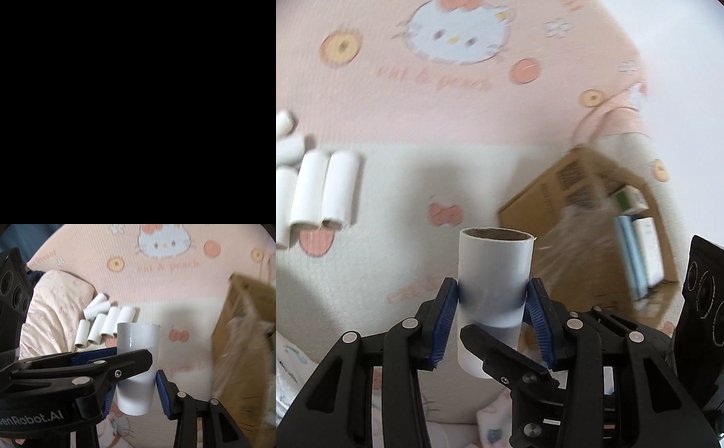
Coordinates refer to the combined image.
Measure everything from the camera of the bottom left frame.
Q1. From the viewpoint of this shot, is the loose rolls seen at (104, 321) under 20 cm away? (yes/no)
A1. no

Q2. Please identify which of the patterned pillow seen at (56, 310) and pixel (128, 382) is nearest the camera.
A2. pixel (128, 382)

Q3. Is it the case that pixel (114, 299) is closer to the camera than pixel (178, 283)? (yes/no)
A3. no

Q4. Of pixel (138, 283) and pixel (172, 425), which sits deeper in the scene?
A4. pixel (138, 283)

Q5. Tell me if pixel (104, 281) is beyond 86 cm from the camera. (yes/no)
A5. no

